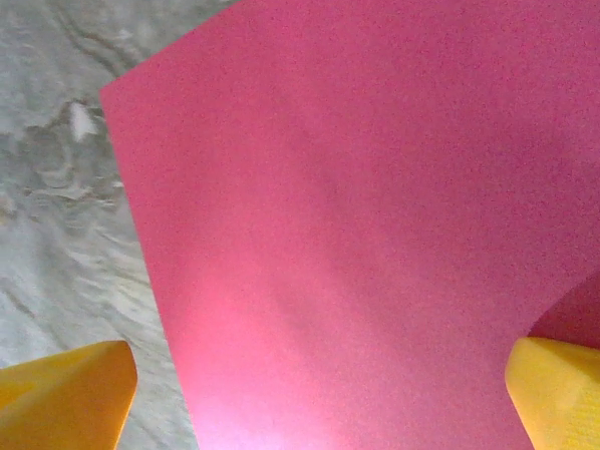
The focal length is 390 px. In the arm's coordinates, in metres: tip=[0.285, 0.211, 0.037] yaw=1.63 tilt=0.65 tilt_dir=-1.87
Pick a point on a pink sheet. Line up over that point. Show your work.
Pink sheet: pixel (377, 163)
Where the gripper would land: (376, 316)
Offset right in the image ~ 0.001 m
Offset up in the image ~ 0.044 m
Image right, in the arm's axes = (cos(yaw), sin(yaw)) = (cos(1.63), sin(1.63)) = (-0.059, 0.998)
Image up, in the arm's axes = (-sin(yaw), cos(yaw)) = (-0.998, -0.059)
Move = offset right * image right + offset up * image up = 0.001 * (-0.059, 0.998) + 0.044 * (-0.998, -0.059) = (-0.044, -0.002) m
Target = tip + move = (0.285, 0.211) + (-0.044, -0.002) = (0.241, 0.209) m
Distance to move = sqrt((-0.044)**2 + (-0.002)**2) = 0.044 m
Lined up already (within 0.02 m)? 0.044 >= 0.02, so no
